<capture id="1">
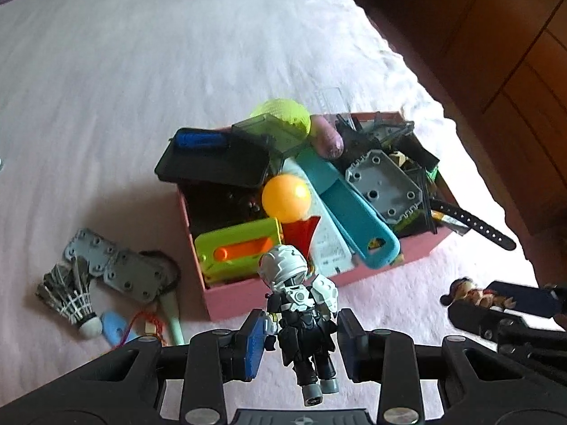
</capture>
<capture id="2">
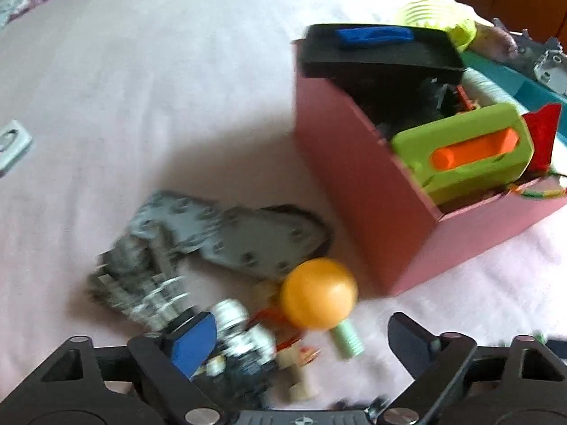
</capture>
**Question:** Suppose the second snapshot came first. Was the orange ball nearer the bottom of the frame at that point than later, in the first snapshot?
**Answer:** yes

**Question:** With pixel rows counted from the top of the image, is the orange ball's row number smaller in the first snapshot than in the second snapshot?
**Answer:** yes

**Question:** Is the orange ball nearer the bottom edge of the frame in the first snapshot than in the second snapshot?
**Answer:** no

